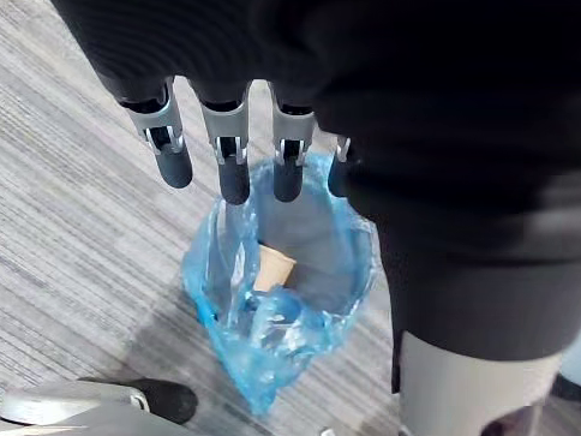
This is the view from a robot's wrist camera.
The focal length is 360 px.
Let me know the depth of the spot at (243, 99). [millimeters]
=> 135 millimeters
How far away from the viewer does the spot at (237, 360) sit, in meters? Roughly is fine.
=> 0.34 meters
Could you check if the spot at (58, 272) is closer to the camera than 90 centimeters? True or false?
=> true
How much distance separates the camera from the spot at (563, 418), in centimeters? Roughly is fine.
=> 81 centimeters
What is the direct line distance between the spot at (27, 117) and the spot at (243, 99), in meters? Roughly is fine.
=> 0.59 meters
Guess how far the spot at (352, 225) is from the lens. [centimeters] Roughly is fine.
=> 49 centimeters
